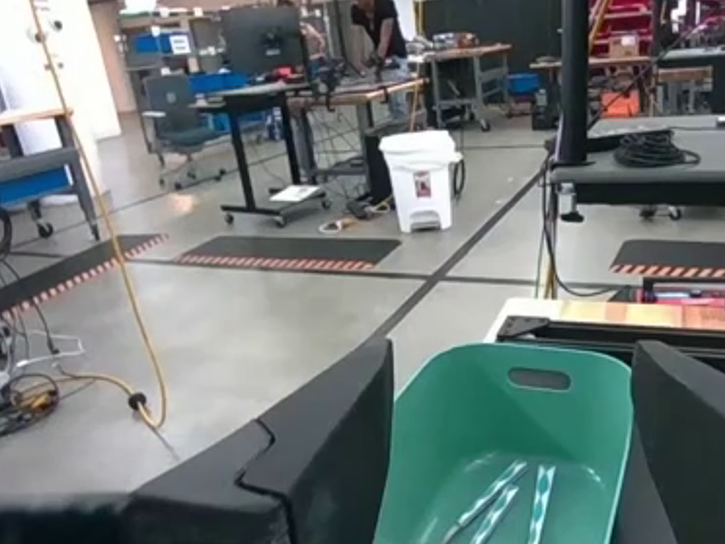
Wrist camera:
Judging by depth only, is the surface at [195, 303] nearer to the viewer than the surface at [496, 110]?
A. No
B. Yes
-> B
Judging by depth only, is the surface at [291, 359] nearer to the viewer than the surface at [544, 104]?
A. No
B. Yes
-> B
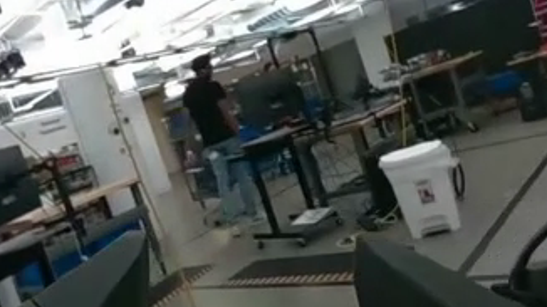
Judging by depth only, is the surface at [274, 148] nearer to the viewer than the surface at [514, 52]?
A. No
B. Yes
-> B
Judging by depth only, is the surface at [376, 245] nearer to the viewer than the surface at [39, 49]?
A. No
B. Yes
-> B
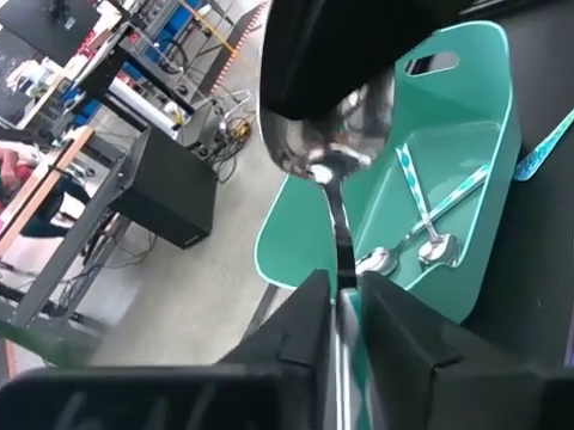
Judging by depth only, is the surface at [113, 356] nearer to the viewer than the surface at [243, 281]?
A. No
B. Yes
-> A
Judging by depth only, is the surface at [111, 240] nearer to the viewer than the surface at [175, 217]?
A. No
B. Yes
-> A
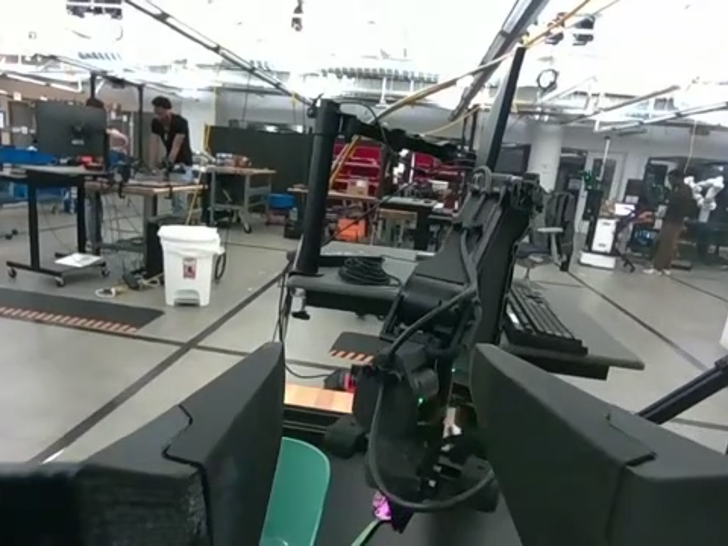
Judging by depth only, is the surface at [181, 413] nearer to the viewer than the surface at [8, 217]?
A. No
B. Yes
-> B
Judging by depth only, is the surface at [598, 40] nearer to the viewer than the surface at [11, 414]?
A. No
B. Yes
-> A
